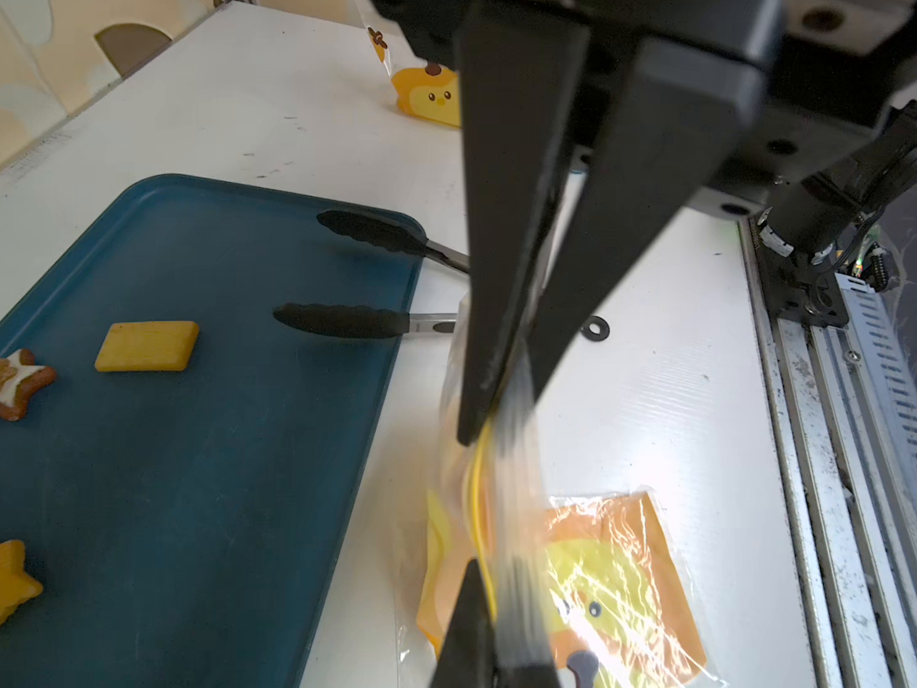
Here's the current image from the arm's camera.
I'm about to grab the square at pixel 146,346. How wide is it? No need to be exact.
approximately 35 mm
Estimate the real-world distance between the square at pixel 146,346 and the smooth blue tray at pixel 187,488. No need to be exact.
approximately 102 mm
